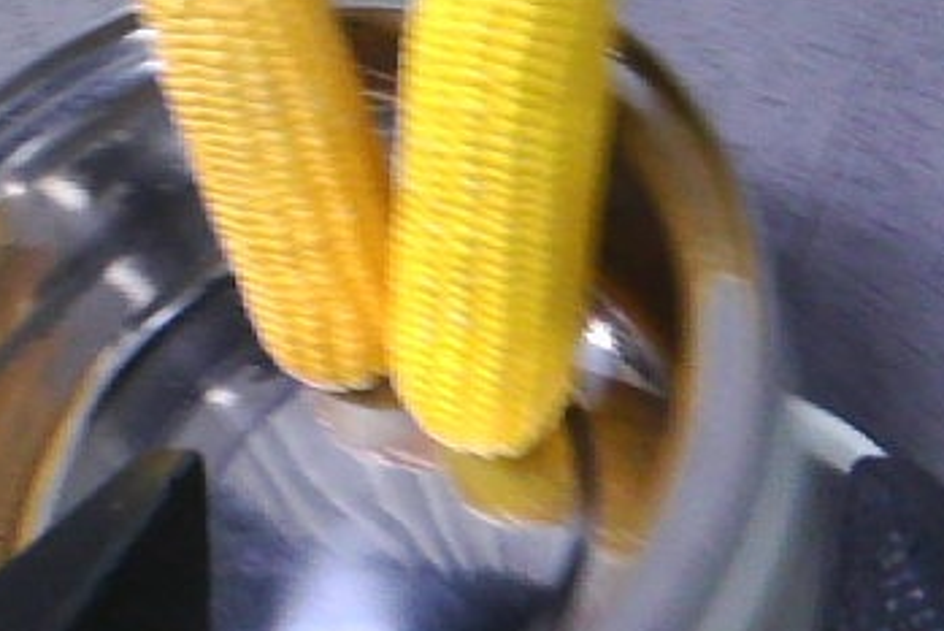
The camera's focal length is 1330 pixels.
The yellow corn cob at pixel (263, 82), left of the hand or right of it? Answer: left
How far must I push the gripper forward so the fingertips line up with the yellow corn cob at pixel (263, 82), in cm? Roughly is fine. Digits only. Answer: 20
